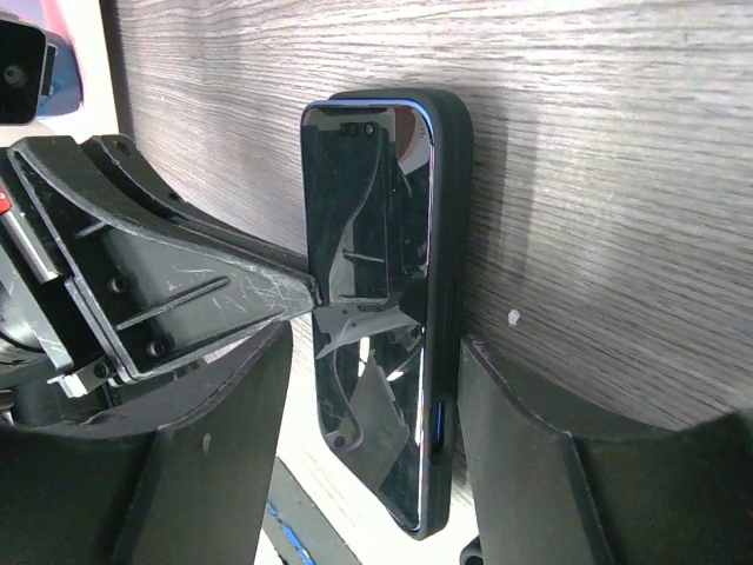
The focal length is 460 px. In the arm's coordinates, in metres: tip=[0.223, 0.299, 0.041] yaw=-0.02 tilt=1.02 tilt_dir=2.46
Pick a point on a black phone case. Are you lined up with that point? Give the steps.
Black phone case: pixel (445, 108)
Spot straight below the gripper: (374, 335)
Gap right in the image ≈ 0.022 m
Gap up in the image ≈ 0.069 m
Image right, in the arm's axes = (cos(yaw), sin(yaw)) = (cos(-0.02), sin(-0.02)) = (1.000, -0.020)
Image up, in the arm's axes = (-sin(yaw), cos(yaw)) = (0.020, 1.000)
Move = gap right × image right + gap up × image up = 0.022 × (1.000, -0.020) + 0.069 × (0.020, 1.000) = (0.023, 0.069) m
New position = tip + move = (0.223, 0.299) + (0.023, 0.069) = (0.246, 0.368) m
Length of the move = √(0.023² + 0.069²) = 0.073 m
Lined up (within 0.02 m)? 0.073 ≥ 0.02, so no
